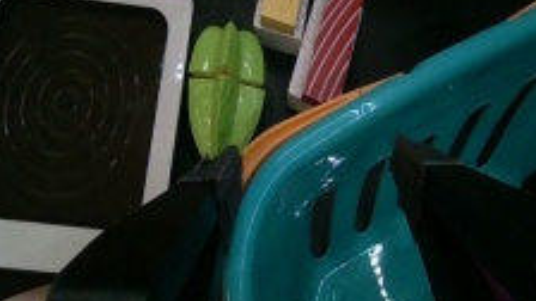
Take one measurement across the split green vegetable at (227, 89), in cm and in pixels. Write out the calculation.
True span ≈ 5.9 cm
Edge pixels: (187, 89), (264, 89)
Span in pixels = 264 - 187 = 77 px
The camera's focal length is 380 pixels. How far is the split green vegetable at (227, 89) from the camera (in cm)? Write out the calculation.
Distance from the camera = focal length × true span / span in pixels = 380 × 5.9 / 77 = 29.1 cm
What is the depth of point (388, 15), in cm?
37.0
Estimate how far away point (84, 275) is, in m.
0.073
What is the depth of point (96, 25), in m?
0.299
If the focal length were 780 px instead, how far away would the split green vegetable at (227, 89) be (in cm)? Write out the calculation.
Distance from the camera = focal length × true span / span in pixels = 780 × 5.9 / 77 = 59.8 cm
